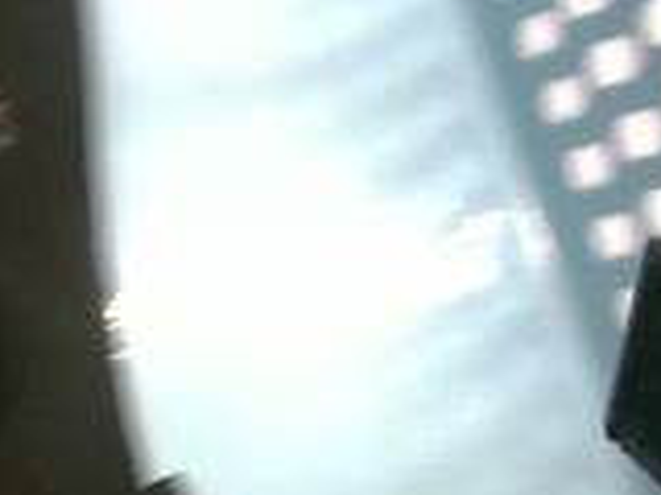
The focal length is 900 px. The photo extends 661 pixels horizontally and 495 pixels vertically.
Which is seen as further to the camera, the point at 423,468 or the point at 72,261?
the point at 423,468

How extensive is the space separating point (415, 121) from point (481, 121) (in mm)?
15

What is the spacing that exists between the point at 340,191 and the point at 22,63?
7.3cm

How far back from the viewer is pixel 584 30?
18.7 cm

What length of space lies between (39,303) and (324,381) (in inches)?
2.52

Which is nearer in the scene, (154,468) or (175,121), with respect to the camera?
(154,468)

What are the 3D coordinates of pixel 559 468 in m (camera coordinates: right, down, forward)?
(0.046, 0.046, 0.195)

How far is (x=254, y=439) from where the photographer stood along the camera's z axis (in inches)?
6.90

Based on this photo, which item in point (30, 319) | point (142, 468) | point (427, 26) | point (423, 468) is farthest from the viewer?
point (427, 26)

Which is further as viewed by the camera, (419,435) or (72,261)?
(419,435)

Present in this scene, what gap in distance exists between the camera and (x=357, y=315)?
190 millimetres

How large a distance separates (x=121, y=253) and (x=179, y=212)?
0.050 feet

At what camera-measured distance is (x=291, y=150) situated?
0.196m

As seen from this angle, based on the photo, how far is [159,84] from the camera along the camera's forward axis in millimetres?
190

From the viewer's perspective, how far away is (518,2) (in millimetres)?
202

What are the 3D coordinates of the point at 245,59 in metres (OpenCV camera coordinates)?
(-0.019, -0.041, 0.199)

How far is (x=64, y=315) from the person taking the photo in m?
0.147

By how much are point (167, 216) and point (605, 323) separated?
92mm

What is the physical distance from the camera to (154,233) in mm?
180

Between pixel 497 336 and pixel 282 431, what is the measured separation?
0.052 metres

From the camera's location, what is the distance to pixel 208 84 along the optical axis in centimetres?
19.4

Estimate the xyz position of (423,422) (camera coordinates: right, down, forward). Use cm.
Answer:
(1.8, 3.6, 18.8)

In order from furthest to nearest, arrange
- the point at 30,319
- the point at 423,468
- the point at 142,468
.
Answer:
the point at 423,468
the point at 142,468
the point at 30,319
